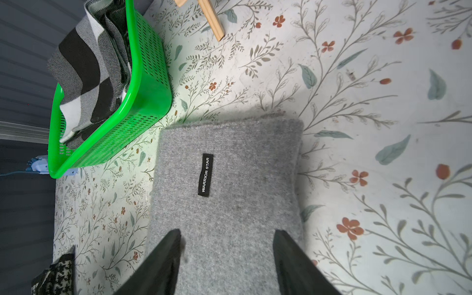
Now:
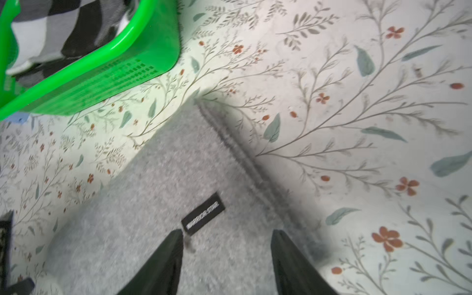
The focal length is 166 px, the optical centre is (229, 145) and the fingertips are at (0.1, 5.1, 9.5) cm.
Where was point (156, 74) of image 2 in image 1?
[158, 119]
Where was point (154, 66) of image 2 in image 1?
[153, 115]
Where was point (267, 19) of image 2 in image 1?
[231, 57]
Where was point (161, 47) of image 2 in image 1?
[156, 99]
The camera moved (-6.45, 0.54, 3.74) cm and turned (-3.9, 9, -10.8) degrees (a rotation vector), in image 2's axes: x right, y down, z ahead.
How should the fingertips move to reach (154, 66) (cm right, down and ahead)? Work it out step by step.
Same point in image 1: (153, 115)
Lens distortion: small
With the camera's turn undone = (153, 115) rotated by (3.9, -9, 10.8) degrees = (126, 82)
Parallax in x = 126 - 154 = -28 px
Pixels from centre = 126 - 229 = -103 px
Depth = (focal length * move right - pixels from centre * move ahead) / parallax = (166 * (-6.45) - (-103) * 3.74) / (-28) = (-1070.7 - (-385.22)) / (-28) = -685.48 / (-28) = 24.5 cm
Right of the camera ≈ -11.2 cm
Down from the camera ≈ -10.8 cm
Offset = (right, down, depth) - fingertips = (-11.2, -10.8, 24.5) - (0.1, 5.1, 9.5) = (-11.3, -15.9, 15.0) cm
Between the fingers? no
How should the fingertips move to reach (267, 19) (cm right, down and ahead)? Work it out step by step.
Same point in image 1: (231, 57)
Lens distortion: small
With the camera's turn undone = (231, 57) rotated by (3.9, -9, 10.8) degrees = (223, 41)
Parallax in x = 223 - 267 = -44 px
Pixels from centre = 223 - 229 = -6 px
Depth = (focal length * move right - pixels from centre * move ahead) / parallax = (166 * (-6.45) - (-6) * 3.74) / (-44) = (-1070.7 - (-22.44)) / (-44) = -1048.26 / (-44) = 23.8 cm
Right of the camera ≈ 5.5 cm
Down from the camera ≈ -16.8 cm
Offset = (right, down, depth) - fingertips = (5.5, -16.8, 23.8) - (0.1, 5.1, 9.5) = (5.4, -21.9, 14.3) cm
Between the fingers? no
